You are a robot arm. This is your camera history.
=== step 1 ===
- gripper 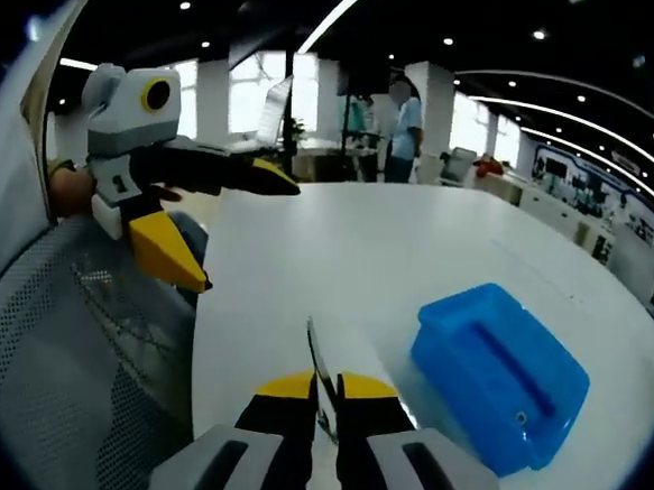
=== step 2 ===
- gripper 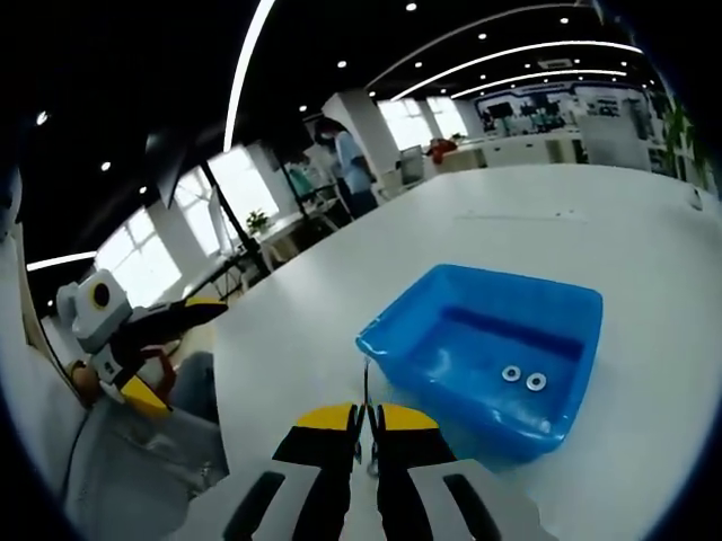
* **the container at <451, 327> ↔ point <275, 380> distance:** 0.216 m
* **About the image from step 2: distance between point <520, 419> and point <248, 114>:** 4.367 m
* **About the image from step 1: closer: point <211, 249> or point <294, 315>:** point <294, 315>
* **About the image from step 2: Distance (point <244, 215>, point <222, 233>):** 3.725 m
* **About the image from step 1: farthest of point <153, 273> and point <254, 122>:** point <254, 122>
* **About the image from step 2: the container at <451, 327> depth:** 0.225 m
